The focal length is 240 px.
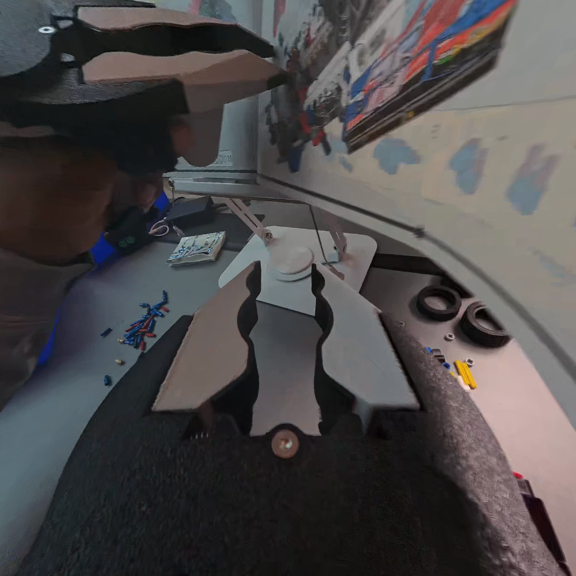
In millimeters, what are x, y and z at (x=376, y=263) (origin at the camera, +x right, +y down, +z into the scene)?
(128, -35, 349)

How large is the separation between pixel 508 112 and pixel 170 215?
615 millimetres

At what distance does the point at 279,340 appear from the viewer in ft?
1.00

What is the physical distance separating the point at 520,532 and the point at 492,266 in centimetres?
5.9

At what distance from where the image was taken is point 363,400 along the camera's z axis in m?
0.06

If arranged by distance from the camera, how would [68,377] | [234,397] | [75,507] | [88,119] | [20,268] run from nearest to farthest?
[75,507]
[234,397]
[88,119]
[20,268]
[68,377]

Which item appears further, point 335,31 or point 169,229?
point 169,229

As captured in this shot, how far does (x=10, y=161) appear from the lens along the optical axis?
12.3 centimetres

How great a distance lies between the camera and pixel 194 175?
0.27m

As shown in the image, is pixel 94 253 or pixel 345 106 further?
pixel 94 253

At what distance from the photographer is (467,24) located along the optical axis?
7.2 cm

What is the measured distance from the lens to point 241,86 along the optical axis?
131 millimetres

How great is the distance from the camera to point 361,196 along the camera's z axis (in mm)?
117

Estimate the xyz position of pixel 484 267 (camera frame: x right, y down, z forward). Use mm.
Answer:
(58, -6, 72)

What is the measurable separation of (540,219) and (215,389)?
0.309ft

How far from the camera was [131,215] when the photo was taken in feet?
0.59

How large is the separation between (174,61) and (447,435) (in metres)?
0.18
